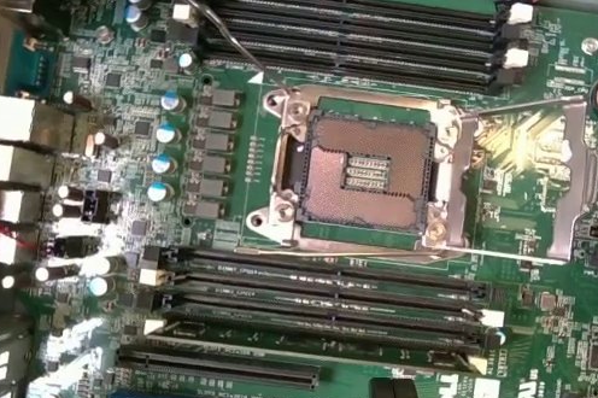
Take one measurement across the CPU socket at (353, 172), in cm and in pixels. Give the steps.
Actual size: about 8.5 cm
Endpoints: (274, 163), (460, 186)
Apparent size = sqrt((460 - 274)^2 + (186 - 163)^2) = 187 px
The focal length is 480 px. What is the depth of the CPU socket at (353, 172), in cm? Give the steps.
Depth = focal length * actual size / apparent size = 480 * 8.5 / 187 = 21.8 cm
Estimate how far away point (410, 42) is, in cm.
22.4
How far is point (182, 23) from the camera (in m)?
0.211
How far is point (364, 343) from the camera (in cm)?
21.1
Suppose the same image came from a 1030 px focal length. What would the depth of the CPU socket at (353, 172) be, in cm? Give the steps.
Depth = focal length * actual size / apparent size = 1030 * 8.5 / 187 = 46.8 cm
